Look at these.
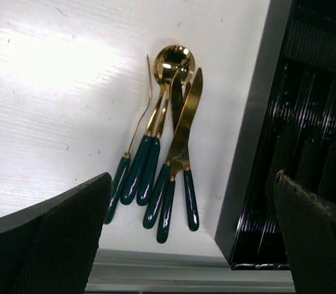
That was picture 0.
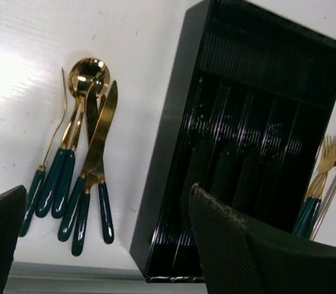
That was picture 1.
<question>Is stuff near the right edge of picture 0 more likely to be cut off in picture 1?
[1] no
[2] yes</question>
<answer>1</answer>
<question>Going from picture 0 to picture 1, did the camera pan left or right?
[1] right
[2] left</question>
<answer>1</answer>
